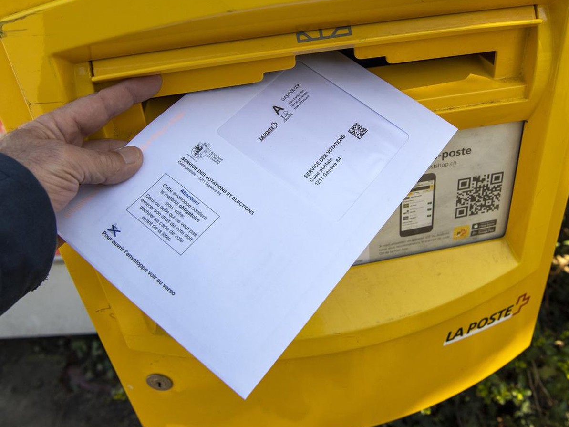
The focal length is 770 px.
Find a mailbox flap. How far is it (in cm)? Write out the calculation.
Position in the image: (363, 39)
Endpoints: (95, 72), (538, 24)
Apparent size = √((538 − 95)² + (72 − 24)²) = 446 px
Physical size ≈ 28.2 cm
Distance = focal length × physical size ÷ apparent size = 770 × 28.2 ÷ 446 = 48.7 cm
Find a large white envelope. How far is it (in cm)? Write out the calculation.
Position in the image: (254, 206)
Endpoints: (128, 296), (407, 97)
Apparent size = √((407 − 128)² + (296 − 97)²) = 343 px
Physical size ≈ 21.8 cm
Distance = focal length × physical size ÷ apparent size = 770 × 21.8 ÷ 343 = 48.9 cm
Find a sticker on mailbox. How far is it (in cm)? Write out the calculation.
Position in the image: (456, 196)
Endpoints: (355, 264), (523, 127)
Apparent size = √((523 − 355)² + (264 − 127)²) = 217 px
Physical size ≈ 17.1 cm
Distance = focal length × physical size ÷ apparent size = 770 × 17.1 ÷ 217 = 60.7 cm
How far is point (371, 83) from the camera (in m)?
0.520
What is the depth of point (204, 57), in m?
0.469
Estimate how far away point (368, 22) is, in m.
0.486
